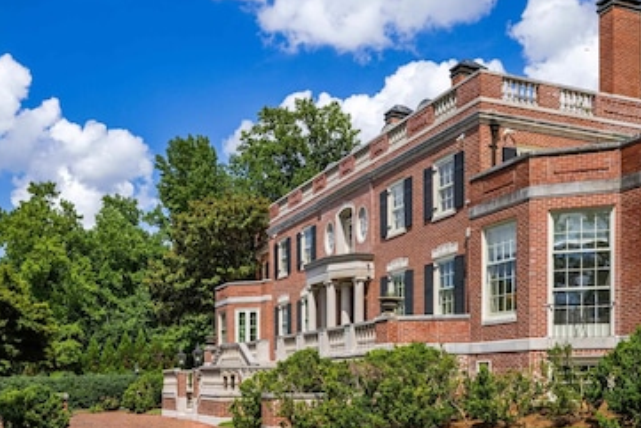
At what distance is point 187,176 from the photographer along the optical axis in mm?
56396

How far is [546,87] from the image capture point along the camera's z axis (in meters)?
25.0

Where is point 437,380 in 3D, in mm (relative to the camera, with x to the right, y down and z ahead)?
(2621, 3734, 18354)

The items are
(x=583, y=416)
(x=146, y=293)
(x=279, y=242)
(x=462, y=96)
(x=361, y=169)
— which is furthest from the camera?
(x=146, y=293)

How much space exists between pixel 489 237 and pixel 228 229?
79.7 feet

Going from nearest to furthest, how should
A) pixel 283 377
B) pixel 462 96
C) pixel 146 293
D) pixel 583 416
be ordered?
pixel 583 416 < pixel 283 377 < pixel 462 96 < pixel 146 293

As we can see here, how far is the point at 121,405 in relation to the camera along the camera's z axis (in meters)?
40.6

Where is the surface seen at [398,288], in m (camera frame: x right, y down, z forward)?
(2.66, 2.55, 28.08)

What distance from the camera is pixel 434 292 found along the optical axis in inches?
991

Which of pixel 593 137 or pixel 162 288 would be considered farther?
pixel 162 288

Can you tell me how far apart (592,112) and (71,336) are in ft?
126

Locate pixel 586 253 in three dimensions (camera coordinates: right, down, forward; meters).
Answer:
(6.32, 0.93, 19.54)

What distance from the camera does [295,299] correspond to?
37.4m

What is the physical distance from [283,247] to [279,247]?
1.86 feet

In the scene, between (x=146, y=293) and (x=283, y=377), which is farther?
(x=146, y=293)

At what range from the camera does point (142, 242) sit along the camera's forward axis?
57946 mm

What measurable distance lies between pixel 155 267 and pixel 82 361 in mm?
7440

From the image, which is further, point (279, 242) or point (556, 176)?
point (279, 242)

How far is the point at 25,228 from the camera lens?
50.7 metres

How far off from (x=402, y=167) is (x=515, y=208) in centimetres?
824

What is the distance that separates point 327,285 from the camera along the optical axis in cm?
3186

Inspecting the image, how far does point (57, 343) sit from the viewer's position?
49490 millimetres

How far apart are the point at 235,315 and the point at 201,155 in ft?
60.4
